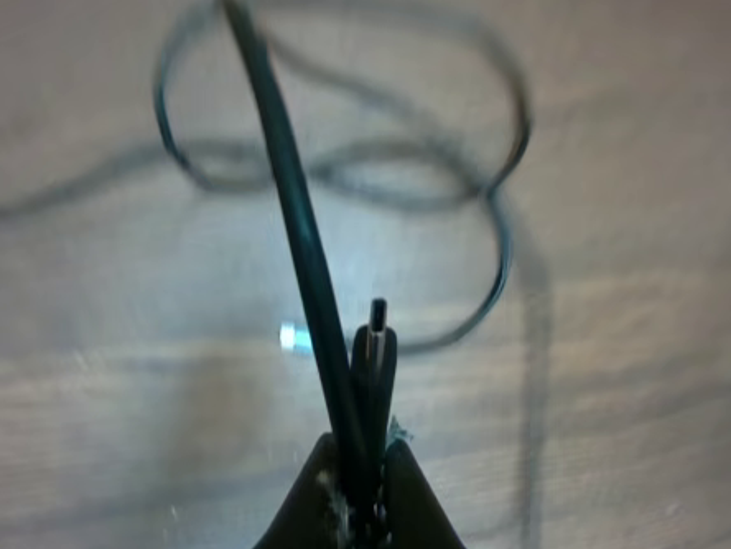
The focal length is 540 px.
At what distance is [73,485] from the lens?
263 millimetres

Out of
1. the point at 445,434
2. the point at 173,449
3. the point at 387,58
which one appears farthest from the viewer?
the point at 387,58

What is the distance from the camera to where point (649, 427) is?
32.5 cm

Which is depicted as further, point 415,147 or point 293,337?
point 415,147

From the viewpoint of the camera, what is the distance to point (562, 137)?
338 mm

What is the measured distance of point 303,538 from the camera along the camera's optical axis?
6.0 cm

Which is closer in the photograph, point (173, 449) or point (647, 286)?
point (173, 449)

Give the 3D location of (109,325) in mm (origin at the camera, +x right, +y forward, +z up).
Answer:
(-131, 275, -26)

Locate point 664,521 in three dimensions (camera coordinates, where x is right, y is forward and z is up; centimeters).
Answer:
(18.2, 32.0, -15.0)

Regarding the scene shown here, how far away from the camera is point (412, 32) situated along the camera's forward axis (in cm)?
32.7

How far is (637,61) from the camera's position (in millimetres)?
357

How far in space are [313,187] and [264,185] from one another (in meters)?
0.027

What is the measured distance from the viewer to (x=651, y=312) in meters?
0.335

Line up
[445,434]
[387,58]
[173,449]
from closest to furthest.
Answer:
[173,449]
[445,434]
[387,58]

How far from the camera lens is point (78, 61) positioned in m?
0.288

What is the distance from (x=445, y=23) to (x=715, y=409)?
29.8 centimetres

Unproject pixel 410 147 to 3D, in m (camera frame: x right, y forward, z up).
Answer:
(0.027, 0.318, 0.075)

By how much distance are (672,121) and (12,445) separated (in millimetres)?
434

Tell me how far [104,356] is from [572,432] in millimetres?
265

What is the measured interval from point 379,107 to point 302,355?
0.495 ft

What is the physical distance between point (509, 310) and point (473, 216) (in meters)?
0.060

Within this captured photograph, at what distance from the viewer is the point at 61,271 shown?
27.4 cm

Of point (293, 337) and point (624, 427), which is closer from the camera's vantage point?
point (293, 337)
